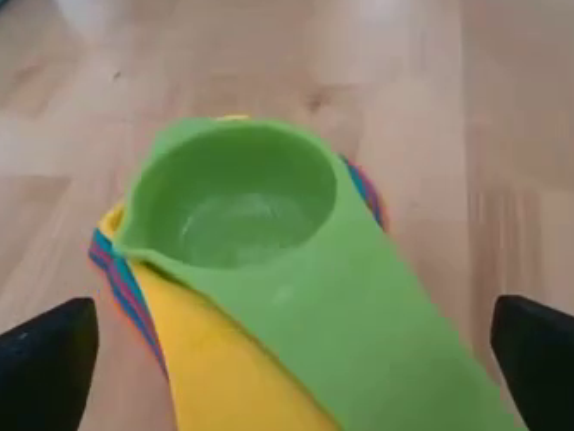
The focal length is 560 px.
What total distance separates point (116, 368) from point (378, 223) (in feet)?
0.360

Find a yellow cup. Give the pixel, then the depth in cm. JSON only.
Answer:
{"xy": [242, 418], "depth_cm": 11.4}

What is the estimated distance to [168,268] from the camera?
0.137 metres

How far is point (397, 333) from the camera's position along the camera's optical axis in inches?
4.93

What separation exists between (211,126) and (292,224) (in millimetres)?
40

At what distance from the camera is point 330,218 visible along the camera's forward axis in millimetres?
144

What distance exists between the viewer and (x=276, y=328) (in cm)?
12.3

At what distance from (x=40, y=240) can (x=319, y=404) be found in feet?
0.593

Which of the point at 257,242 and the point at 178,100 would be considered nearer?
the point at 257,242

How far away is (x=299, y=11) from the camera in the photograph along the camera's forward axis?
14.59 inches

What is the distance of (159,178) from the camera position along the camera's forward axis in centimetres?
16.6

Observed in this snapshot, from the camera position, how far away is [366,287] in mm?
132

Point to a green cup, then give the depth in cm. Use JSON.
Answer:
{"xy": [237, 226], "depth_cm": 17.2}

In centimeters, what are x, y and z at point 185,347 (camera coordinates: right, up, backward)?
(-2.3, -3.0, -12.4)

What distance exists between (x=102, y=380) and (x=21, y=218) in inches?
4.25

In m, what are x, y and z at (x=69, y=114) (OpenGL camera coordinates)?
(-0.127, 0.059, -0.318)

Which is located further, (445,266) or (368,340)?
(445,266)

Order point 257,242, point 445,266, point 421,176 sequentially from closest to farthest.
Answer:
point 257,242 → point 445,266 → point 421,176

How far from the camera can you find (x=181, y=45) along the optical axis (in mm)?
359
